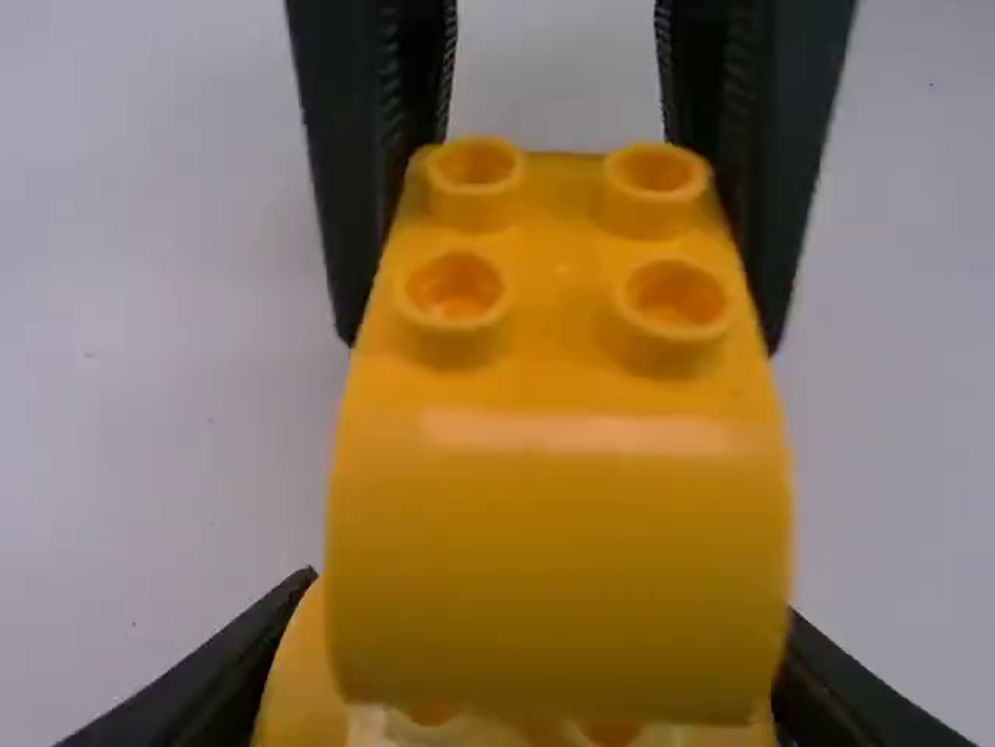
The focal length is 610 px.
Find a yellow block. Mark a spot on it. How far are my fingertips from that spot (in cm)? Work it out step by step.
Where the fingertips would meet: pixel (513, 600), depth ≈ 9.5 cm
Yellow block: pixel (571, 599), depth ≈ 4.7 cm
Forward = object depth - fingertip depth = 4.7 - 9.5 = -4.8 cm
Right of the fingertips ≈ 0.4 cm
Down from the fingertips ≈ -1.7 cm
Total distance = sqrt(forward^2 + right^2 + down^2) = sqrt((-4.8)^2 + 0.4^2 + (-1.7)^2) = 5.1 cm
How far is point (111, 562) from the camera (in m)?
0.105
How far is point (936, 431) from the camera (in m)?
0.123
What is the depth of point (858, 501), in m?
0.114
